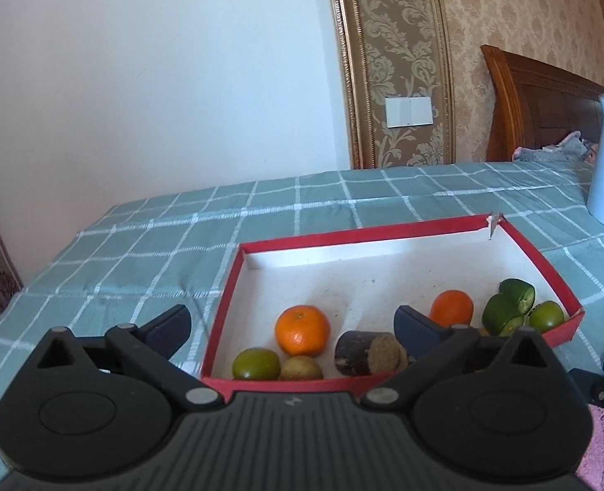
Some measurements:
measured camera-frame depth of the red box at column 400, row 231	326 mm
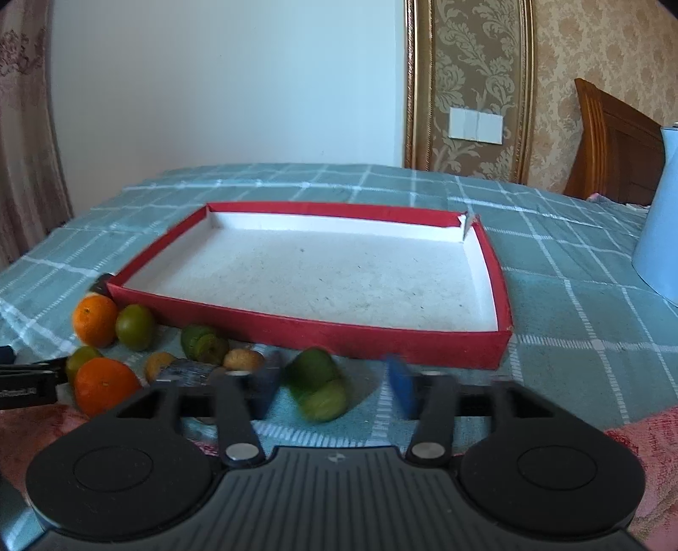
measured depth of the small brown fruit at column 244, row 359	168 mm
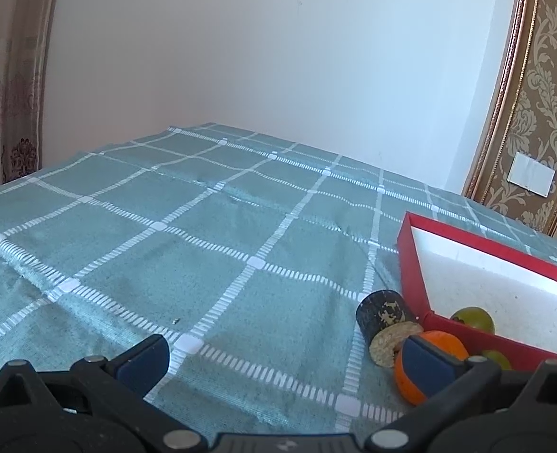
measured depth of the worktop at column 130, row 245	240 mm
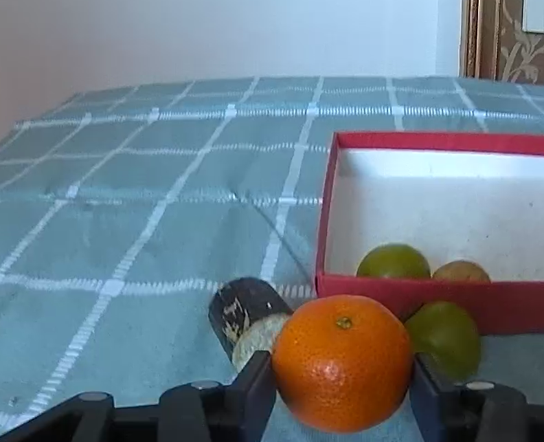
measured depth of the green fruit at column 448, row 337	174 mm
